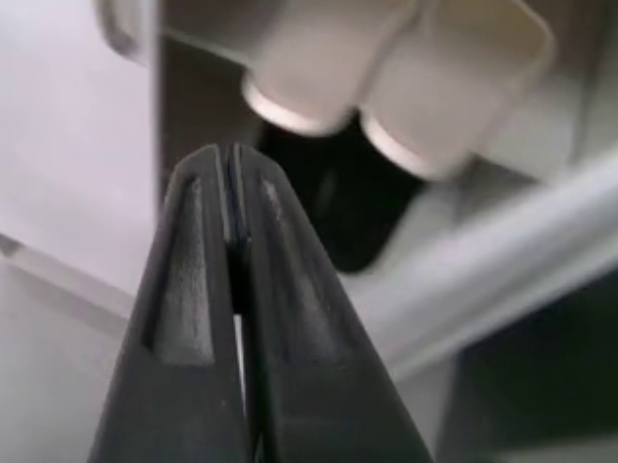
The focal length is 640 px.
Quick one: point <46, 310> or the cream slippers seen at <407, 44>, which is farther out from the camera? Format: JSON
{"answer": "point <46, 310>"}
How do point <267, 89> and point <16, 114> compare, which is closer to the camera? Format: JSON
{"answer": "point <267, 89>"}
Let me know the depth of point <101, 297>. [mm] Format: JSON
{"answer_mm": 990}
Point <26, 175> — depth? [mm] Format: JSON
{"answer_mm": 631}
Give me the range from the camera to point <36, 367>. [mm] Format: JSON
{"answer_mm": 949}
